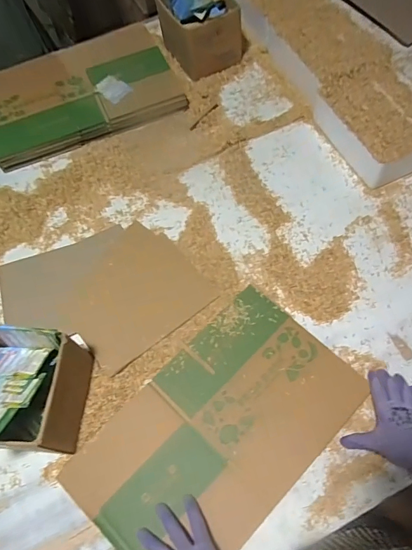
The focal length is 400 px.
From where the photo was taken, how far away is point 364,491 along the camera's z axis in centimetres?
56.0

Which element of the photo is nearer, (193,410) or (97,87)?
(193,410)

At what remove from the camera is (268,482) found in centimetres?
57.7

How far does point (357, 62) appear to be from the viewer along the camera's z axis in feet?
2.945

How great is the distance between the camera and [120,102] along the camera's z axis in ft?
3.161

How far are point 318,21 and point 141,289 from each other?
30.30 inches

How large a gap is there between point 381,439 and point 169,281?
1.480 feet

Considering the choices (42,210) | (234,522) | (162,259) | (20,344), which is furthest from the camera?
(42,210)

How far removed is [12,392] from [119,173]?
51.4cm

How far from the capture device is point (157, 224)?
83.6 cm

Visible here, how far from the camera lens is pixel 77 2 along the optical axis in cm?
202.6

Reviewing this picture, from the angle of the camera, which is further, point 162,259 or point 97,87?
point 97,87

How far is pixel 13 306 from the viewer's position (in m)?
0.747

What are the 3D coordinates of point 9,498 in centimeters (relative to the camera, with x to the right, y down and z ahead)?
(-31.2, 35.5, 61.1)

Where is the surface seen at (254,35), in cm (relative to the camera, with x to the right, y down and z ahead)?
(13.0, -61.3, 109.7)

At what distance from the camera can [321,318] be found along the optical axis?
2.304 ft

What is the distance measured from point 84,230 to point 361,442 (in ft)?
2.152

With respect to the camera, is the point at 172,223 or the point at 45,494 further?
the point at 172,223

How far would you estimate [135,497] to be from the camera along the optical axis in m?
0.582

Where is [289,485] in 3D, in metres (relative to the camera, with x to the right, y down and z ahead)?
(0.129, 0.326, 0.574)

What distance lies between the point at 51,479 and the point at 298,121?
88.4 cm

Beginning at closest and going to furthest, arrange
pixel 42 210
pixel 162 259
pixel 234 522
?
pixel 234 522
pixel 162 259
pixel 42 210

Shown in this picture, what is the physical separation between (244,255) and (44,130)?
1.774 ft
